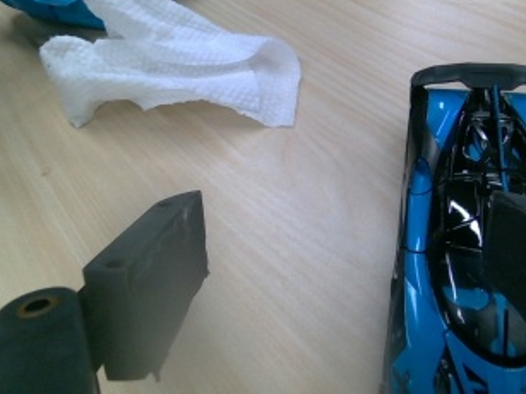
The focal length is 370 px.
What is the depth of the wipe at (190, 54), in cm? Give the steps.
Real size ~ 13.9 cm
Opposite edges: (41, 54), (295, 54)
Size in pixels = 295 - 41 = 254 px
Distance = focal length * real size / size in pixels = 370 * 13.9 / 254 = 20.2 cm
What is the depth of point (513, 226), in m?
0.08
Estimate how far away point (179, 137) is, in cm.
20.4
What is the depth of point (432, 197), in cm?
13.6
